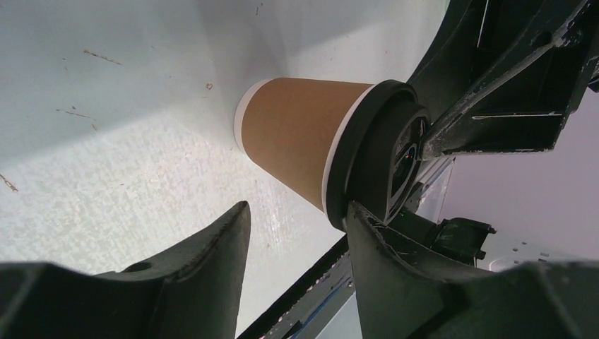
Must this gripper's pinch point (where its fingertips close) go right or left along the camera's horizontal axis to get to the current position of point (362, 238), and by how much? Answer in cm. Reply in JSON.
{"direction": "right", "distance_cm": 2.4}

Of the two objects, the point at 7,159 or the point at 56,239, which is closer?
the point at 7,159

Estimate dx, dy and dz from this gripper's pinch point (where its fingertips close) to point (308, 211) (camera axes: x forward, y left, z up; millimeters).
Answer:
(168, -9, -25)

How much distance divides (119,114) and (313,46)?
0.489 feet

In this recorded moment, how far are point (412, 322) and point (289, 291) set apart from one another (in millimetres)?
311

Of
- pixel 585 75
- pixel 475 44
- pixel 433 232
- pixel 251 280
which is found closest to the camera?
pixel 585 75

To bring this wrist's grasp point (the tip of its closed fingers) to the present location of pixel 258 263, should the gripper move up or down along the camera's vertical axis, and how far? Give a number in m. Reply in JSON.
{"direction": "down", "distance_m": 0.070}

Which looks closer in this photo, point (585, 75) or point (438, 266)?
point (438, 266)

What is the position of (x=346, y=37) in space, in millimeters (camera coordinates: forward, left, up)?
(263, -39, 116)

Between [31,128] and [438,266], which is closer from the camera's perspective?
[438,266]

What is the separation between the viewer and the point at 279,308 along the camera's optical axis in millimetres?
349

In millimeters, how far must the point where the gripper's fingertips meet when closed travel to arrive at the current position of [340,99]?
58

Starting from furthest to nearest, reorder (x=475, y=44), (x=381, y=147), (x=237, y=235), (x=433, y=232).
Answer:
1. (x=433, y=232)
2. (x=475, y=44)
3. (x=381, y=147)
4. (x=237, y=235)

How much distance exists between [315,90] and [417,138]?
0.205 ft

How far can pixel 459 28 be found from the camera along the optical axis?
189mm

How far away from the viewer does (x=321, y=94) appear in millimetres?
162

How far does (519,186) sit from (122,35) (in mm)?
770

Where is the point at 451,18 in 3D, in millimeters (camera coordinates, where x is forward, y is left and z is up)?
(200, -99, 101)

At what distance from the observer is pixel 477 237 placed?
433 mm

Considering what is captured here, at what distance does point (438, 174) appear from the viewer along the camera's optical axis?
66.3 cm

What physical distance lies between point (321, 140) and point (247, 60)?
0.087 meters

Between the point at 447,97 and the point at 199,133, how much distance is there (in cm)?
16.7

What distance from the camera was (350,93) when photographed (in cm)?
15.3

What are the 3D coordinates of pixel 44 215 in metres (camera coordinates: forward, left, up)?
(0.142, 0.122, -0.021)

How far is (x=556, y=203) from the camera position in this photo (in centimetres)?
62.2

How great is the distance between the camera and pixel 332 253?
40.4 centimetres

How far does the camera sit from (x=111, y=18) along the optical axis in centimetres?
13.5
